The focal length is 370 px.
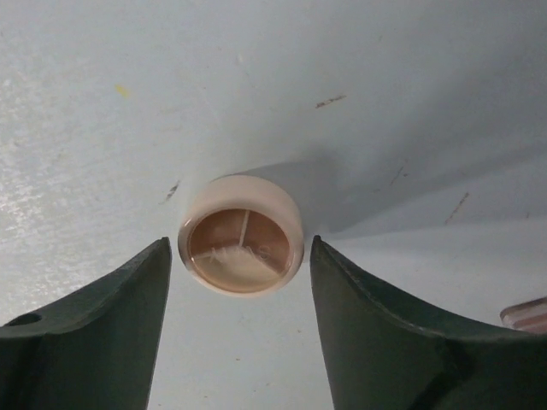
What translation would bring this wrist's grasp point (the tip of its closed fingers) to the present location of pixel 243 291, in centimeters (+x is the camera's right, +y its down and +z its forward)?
(0.1, 1.9, 0.2)

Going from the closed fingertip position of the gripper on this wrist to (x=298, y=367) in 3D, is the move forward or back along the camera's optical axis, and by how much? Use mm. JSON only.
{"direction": "forward", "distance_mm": 52}

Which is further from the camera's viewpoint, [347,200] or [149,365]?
[347,200]

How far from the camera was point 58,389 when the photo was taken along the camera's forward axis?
60mm

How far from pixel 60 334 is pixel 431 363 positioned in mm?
61

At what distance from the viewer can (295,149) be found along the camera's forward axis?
13.8 centimetres

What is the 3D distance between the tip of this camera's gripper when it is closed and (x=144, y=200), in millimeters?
44

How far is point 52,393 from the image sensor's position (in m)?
0.059

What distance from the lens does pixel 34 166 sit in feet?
0.472

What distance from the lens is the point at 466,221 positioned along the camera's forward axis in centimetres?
15.1

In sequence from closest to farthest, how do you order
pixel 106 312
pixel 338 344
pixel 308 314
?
pixel 106 312 < pixel 338 344 < pixel 308 314

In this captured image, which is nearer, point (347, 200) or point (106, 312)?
point (106, 312)

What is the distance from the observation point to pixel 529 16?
11.5 cm

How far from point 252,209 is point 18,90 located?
0.320ft

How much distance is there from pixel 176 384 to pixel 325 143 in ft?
0.558

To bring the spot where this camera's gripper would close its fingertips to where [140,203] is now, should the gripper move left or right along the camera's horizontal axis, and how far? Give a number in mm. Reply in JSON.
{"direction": "left", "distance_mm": 42}

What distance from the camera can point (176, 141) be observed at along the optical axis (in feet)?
0.449

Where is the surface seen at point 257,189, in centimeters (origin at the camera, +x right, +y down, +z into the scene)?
(-0.6, -0.6, 13.9)

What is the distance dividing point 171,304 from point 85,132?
9.2 cm

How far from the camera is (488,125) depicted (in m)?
0.132

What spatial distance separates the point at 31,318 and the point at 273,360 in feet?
0.492

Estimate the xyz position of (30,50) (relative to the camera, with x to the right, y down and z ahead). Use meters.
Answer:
(-0.085, -0.054, 0.121)

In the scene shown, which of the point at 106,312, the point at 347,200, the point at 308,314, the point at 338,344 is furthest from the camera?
the point at 308,314

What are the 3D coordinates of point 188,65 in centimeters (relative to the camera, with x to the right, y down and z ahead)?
(-2.9, -4.8, 12.3)

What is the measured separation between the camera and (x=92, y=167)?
143mm

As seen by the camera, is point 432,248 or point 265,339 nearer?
point 432,248

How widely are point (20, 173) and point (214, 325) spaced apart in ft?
0.376
